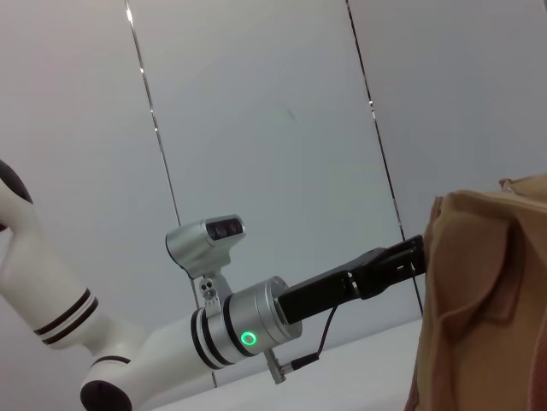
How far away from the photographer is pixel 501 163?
2.384 ft

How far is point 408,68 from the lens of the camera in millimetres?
859

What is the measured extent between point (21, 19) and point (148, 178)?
0.309 meters

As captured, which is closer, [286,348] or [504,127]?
[504,127]

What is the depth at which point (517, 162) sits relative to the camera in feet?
2.300

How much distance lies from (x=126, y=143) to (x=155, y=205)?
10.9cm

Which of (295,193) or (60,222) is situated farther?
(295,193)

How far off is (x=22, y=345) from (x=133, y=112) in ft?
1.289

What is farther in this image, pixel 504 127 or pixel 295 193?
pixel 295 193

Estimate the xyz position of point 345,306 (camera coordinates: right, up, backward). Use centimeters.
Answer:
(11.7, -17.7, -91.6)

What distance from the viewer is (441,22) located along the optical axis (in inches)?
30.42

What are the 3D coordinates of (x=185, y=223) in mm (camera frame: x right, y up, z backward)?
(-155, -27, -849)

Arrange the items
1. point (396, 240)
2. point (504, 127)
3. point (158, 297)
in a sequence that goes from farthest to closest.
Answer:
point (396, 240)
point (158, 297)
point (504, 127)

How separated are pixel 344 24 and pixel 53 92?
520mm

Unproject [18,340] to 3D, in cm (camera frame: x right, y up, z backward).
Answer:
(-38.8, -19.9, -77.7)

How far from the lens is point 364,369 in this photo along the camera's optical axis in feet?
2.522

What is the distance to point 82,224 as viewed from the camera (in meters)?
0.805

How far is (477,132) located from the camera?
755 millimetres

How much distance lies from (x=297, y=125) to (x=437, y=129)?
238mm

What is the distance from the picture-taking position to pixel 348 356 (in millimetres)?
843

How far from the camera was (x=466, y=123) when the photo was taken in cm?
77.1

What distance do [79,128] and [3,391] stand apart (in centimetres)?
40.7

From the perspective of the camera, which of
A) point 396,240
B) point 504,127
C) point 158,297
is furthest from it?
point 396,240
